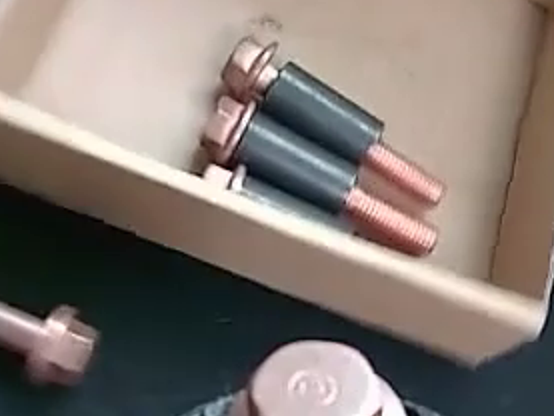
Guess how far the box at x=219, y=229 is from the lens.
[a] 0.164 meters
[b] 0.238 meters
=> [b] 0.238 meters
Need depth of the spot at pixel x=395, y=283 from the camera.
[a] 0.055 meters
[b] 0.114 meters
[c] 0.236 meters
=> [c] 0.236 meters
From the camera, how far is the spot at pixel x=449, y=61?
[a] 0.684 meters
[b] 0.312 meters
=> [b] 0.312 meters
The spot at pixel x=211, y=35 nearer to the lens than the spot at pixel x=71, y=191?
[a] Yes
[b] No
=> [b] No
Quick one: depth of the spot at pixel x=35, y=247?
[a] 0.469 meters
[b] 0.250 meters
=> [b] 0.250 meters
Say how far the box at x=219, y=229 is from the spot at pixel x=35, y=247.
[a] 0.107 meters
[b] 0.074 meters
[c] 0.051 meters
=> [c] 0.051 meters
What is the true 3D distance from the spot at pixel x=259, y=187 to the spot at pixel x=395, y=283?
[a] 0.271 meters
[b] 0.123 meters
[c] 0.056 meters
=> [c] 0.056 meters
